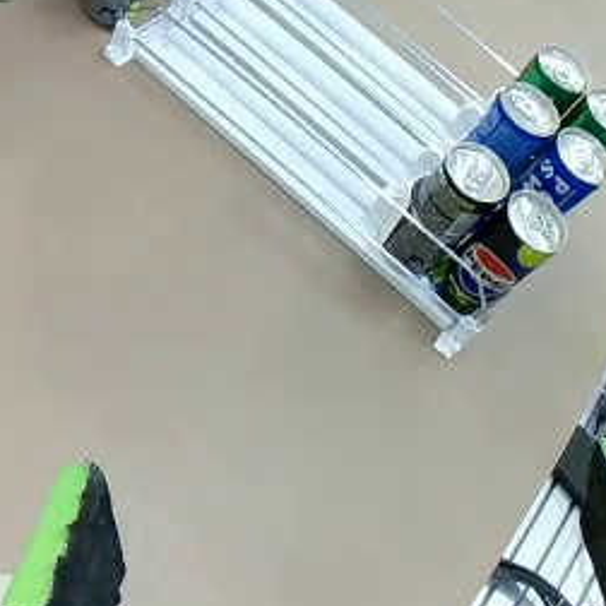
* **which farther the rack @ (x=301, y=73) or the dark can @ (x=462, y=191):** the rack
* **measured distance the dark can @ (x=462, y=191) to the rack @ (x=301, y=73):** 23.1 cm
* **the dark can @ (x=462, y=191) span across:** 4.9 cm
